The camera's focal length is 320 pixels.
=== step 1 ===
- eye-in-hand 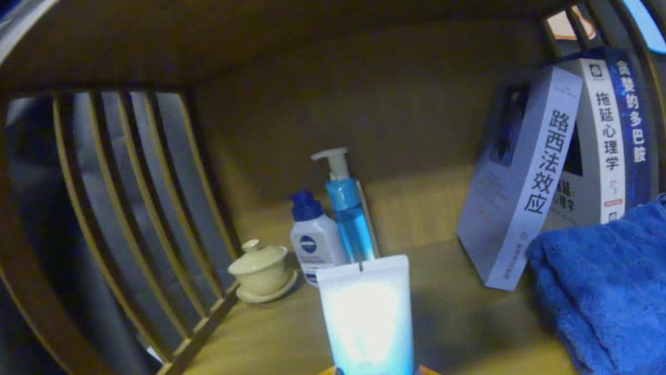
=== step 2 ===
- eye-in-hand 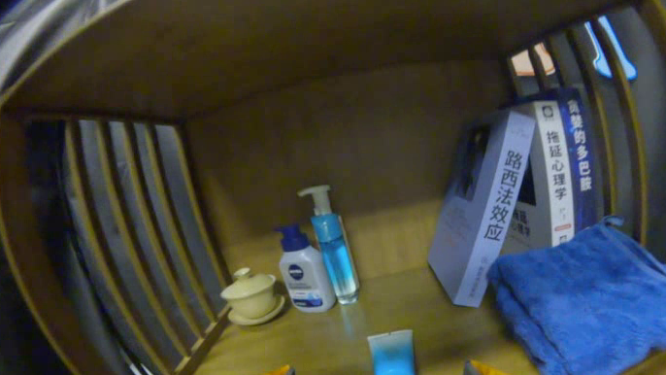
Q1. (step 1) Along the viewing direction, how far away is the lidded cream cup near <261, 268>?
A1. 373 mm

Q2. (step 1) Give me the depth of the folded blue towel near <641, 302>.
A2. 114 mm

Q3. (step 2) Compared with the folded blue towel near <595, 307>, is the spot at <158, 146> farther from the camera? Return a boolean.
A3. True

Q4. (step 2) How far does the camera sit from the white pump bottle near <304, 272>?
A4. 402 mm

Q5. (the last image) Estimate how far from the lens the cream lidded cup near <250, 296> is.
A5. 394 mm

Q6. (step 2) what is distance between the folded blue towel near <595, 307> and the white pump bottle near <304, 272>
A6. 339 mm

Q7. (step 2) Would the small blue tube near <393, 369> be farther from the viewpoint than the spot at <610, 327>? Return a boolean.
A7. True

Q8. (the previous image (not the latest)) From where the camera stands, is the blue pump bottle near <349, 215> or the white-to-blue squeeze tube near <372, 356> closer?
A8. The white-to-blue squeeze tube

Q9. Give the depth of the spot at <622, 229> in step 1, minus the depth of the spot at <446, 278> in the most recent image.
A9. -182 mm

